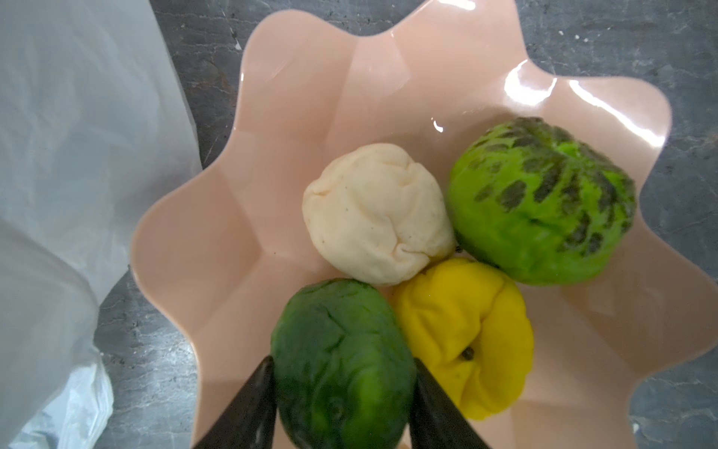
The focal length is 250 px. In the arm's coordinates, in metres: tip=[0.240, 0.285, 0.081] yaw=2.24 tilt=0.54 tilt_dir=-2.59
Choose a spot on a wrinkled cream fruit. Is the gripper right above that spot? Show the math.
Wrinkled cream fruit: at (377, 213)
Going straight down, the gripper lands at: (341, 368)
Error right in the picture ≈ 0.016 m
Error up in the picture ≈ 0.055 m
Picture right, in the arm's axes = (cos(yaw), sin(yaw)) = (cos(2.24), sin(2.24)) = (-0.620, 0.784)
Picture up, in the arm's axes = (-sin(yaw), cos(yaw)) = (-0.784, -0.620)
Move = error right * picture right + error up * picture up = 0.016 * (-0.620, 0.784) + 0.055 * (-0.784, -0.620) = (-0.053, -0.022) m
Goal = tip + move = (0.240, 0.285) + (-0.053, -0.022) = (0.187, 0.263) m
Distance to move = sqrt((-0.053)^2 + (-0.022)^2) = 0.057 m
Lined up (within 0.02 m)? 0.057 >= 0.02, so no
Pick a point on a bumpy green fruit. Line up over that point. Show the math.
Bumpy green fruit: at (544, 198)
Going straight down, the gripper lands at: (341, 368)
Error right in the picture ≈ 0.079 m
Error up in the picture ≈ 0.060 m
Picture right, in the arm's axes = (cos(yaw), sin(yaw)) = (cos(2.24), sin(2.24)) = (-0.620, 0.784)
Picture up, in the arm's axes = (-sin(yaw), cos(yaw)) = (-0.784, -0.620)
Move = error right * picture right + error up * picture up = 0.079 * (-0.620, 0.784) + 0.060 * (-0.784, -0.620) = (-0.096, 0.025) m
Goal = tip + move = (0.240, 0.285) + (-0.096, 0.025) = (0.144, 0.310) m
Distance to move = sqrt((-0.096)^2 + 0.025^2) = 0.099 m
Lined up already (within 0.02 m)? 0.099 >= 0.02, so no
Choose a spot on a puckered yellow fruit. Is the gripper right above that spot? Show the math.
Puckered yellow fruit: at (470, 338)
Going straight down, the gripper lands at: (341, 368)
Error right in the picture ≈ 0.056 m
Error up in the picture ≈ 0.006 m
Picture right, in the arm's axes = (cos(yaw), sin(yaw)) = (cos(2.24), sin(2.24)) = (-0.620, 0.784)
Picture up, in the arm's axes = (-sin(yaw), cos(yaw)) = (-0.784, -0.620)
Move = error right * picture right + error up * picture up = 0.056 * (-0.620, 0.784) + 0.006 * (-0.784, -0.620) = (-0.039, 0.040) m
Goal = tip + move = (0.240, 0.285) + (-0.039, 0.040) = (0.201, 0.325) m
Distance to move = sqrt((-0.039)^2 + 0.040^2) = 0.056 m
Lined up (within 0.02 m)? 0.056 >= 0.02, so no
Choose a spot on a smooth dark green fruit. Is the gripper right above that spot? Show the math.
Smooth dark green fruit: at (341, 350)
Going straight down, the gripper lands at: (341, 368)
Error right in the picture ≈ -0.001 m
Error up in the picture ≈ 0.013 m
Picture right, in the arm's axes = (cos(yaw), sin(yaw)) = (cos(2.24), sin(2.24)) = (-0.620, 0.784)
Picture up, in the arm's axes = (-sin(yaw), cos(yaw)) = (-0.784, -0.620)
Move = error right * picture right + error up * picture up = -0.001 * (-0.620, 0.784) + 0.013 * (-0.784, -0.620) = (-0.010, -0.009) m
Goal = tip + move = (0.240, 0.285) + (-0.010, -0.009) = (0.230, 0.276) m
Distance to move = sqrt((-0.010)^2 + (-0.009)^2) = 0.013 m
Lined up (within 0.02 m)? 0.013 < 0.02, so yes
